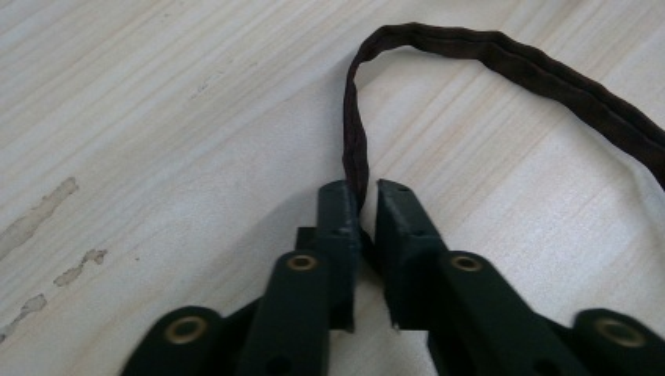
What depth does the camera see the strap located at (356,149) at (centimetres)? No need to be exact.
12 cm
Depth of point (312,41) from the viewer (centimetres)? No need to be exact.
13 cm
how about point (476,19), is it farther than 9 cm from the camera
Yes
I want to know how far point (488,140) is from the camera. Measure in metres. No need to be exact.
0.12 m
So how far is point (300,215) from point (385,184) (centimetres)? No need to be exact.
3 cm
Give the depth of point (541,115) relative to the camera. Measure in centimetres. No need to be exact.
12 cm
